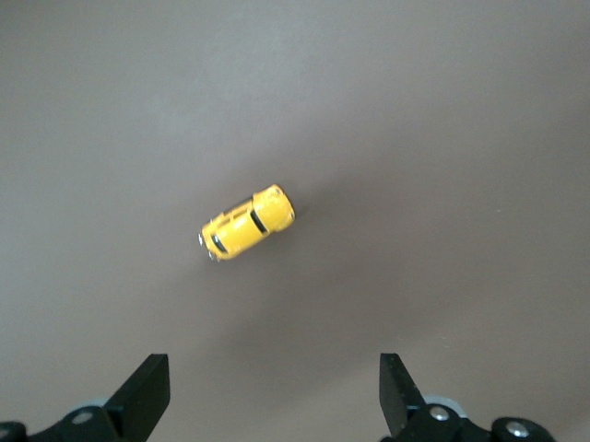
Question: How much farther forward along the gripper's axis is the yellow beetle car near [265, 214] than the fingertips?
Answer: 22.1 cm

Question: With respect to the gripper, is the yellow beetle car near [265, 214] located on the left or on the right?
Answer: left

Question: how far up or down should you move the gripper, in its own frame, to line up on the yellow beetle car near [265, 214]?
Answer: 5.5 cm up

